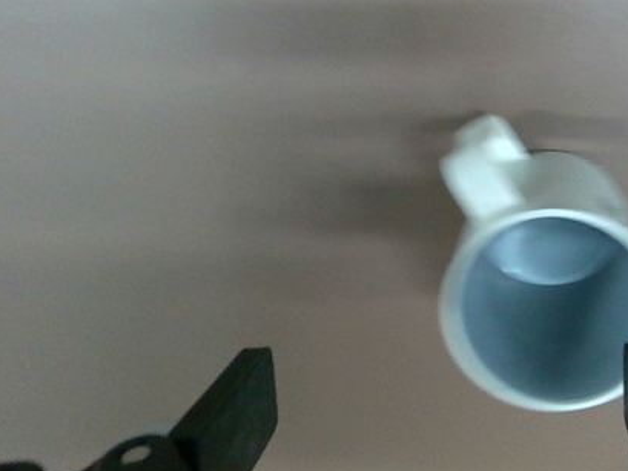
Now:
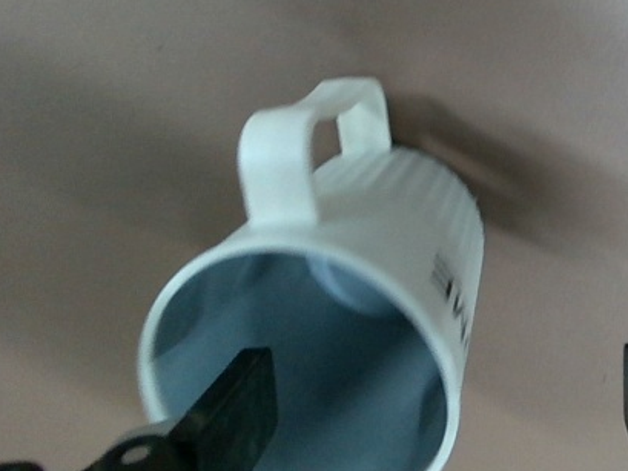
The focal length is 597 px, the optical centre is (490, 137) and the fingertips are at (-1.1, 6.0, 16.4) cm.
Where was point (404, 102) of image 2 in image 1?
[518, 121]
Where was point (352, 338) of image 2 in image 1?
[566, 298]
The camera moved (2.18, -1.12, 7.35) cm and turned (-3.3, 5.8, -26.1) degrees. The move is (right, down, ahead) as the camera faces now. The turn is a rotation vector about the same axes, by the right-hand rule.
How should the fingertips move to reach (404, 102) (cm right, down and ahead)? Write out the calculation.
Same point in image 1: (518, 121)
Lens distortion: small
Corrected for the turn = (518, 121) rotated by (3.3, -5.8, 26.1) degrees = (471, 88)
Parallax in x = 471 − 404 = 67 px
Pixels from centre = 471 − 490 = -19 px
Depth = (focal length × move right − pixels from centre × move ahead) ÷ parallax = (597 × 2.18 − (-19) × 7.35) ÷ 67 = (1301.46 − (-139.65)) ÷ 67 = 1441.11 ÷ 67 = 21.5 cm
Right of the camera = (x − centre x) × depth ÷ focal length = (404 − 490) × 21.5 ÷ 597 = -3.1 cm
Down from the camera = (y − centre y) × depth ÷ focal length = (102 − 137) × 21.5 ÷ 597 = -1.3 cm
Offset = (right, down, depth) − fingertips = (-3.1, -1.3, 21.5) − (-1.1, 6.0, 16.4) = (-2.0, -7.3, 5.1) cm
If I closed now, would that point be between the fingertips? no
